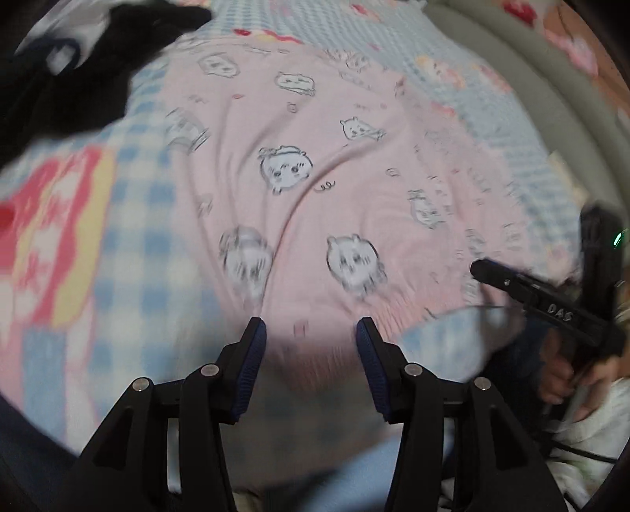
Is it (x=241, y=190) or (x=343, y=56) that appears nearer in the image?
(x=241, y=190)

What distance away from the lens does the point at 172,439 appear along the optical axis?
3.12 inches

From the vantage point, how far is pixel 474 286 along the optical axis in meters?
0.174

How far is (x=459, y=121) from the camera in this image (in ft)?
1.124

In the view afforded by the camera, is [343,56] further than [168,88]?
Yes

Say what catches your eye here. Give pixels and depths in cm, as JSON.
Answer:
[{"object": "pink garment", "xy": [315, 197], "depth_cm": 14.3}, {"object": "bed", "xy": [130, 221], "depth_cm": 10.0}]

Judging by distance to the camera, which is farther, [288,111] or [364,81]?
[364,81]

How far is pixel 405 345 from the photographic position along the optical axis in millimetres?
135

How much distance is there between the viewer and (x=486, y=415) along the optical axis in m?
0.047

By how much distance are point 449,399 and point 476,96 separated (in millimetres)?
667

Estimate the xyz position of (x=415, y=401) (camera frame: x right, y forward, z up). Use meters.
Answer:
(0.033, 0.060, -0.043)

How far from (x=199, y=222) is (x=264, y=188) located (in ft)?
0.140

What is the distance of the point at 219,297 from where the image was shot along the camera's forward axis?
0.109 meters

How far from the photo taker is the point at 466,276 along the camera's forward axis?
0.565 feet

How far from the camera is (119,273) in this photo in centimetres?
9.1

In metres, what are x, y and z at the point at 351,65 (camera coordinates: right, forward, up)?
(0.057, 0.243, 0.265)

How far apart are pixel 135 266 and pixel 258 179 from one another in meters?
0.084

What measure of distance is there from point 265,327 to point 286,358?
0.021 meters
